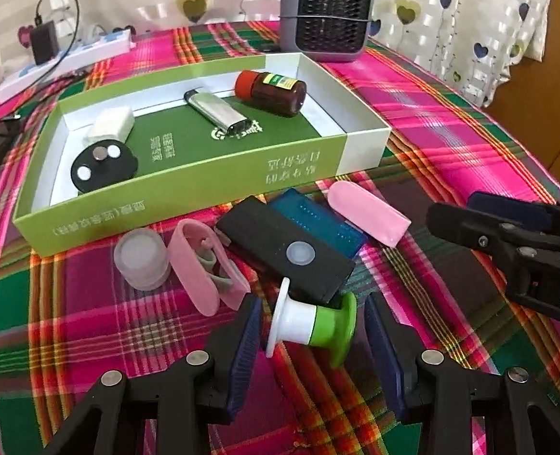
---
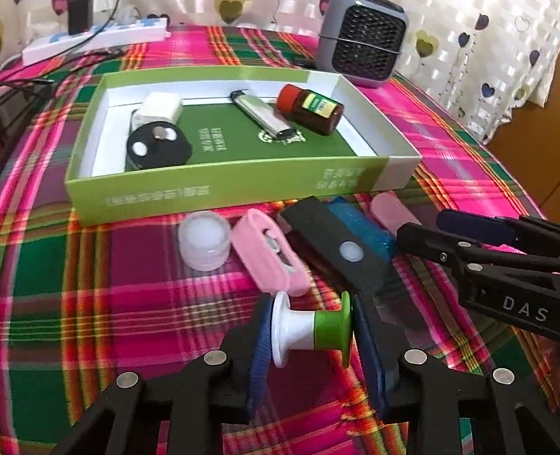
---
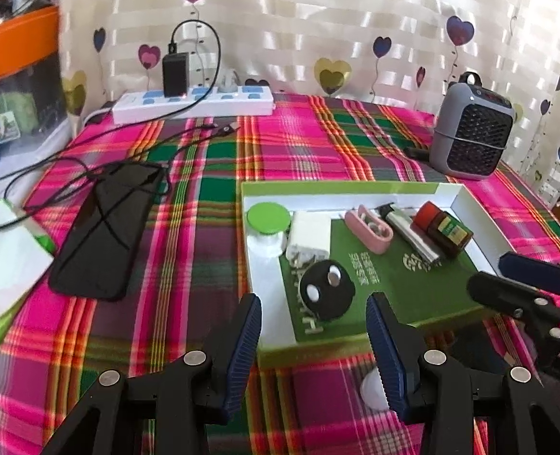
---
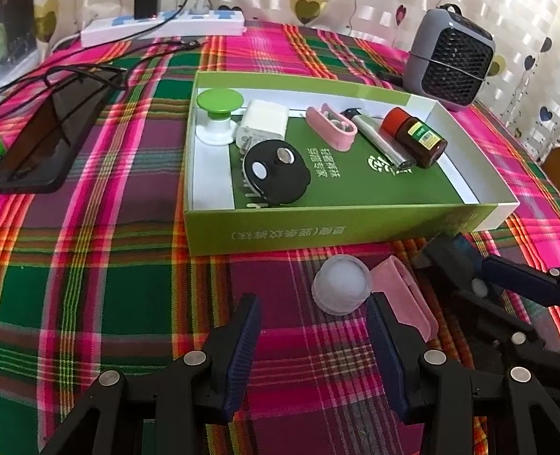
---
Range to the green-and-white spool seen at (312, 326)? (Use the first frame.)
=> About 108 millimetres.
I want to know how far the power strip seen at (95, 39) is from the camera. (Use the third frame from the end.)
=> About 318 millimetres.
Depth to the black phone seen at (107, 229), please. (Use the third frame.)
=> About 228 millimetres.
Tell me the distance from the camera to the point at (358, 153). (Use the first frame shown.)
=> About 185 millimetres.
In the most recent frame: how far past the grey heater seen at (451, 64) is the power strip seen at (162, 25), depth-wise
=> About 47 millimetres.
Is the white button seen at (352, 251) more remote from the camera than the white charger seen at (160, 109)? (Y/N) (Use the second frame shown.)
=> N.
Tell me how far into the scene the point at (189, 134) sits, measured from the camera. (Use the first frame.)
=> About 214 millimetres.
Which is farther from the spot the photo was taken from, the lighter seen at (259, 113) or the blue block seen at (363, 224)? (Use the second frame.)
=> The lighter.
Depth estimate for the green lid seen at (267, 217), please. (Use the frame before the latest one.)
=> About 222 millimetres.
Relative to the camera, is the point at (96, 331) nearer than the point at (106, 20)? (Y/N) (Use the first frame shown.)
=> Y.
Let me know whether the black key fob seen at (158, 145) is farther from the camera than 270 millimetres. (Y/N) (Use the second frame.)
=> N.
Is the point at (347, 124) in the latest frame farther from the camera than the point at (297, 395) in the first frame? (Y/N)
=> Y.
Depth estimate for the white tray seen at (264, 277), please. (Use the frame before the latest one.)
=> About 218 millimetres.
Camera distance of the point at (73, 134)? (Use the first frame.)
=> About 213 millimetres.
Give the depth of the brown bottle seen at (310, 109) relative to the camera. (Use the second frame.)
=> About 236 millimetres.
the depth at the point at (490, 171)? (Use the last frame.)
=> About 205 millimetres.
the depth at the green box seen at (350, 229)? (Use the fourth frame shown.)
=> About 154 millimetres.
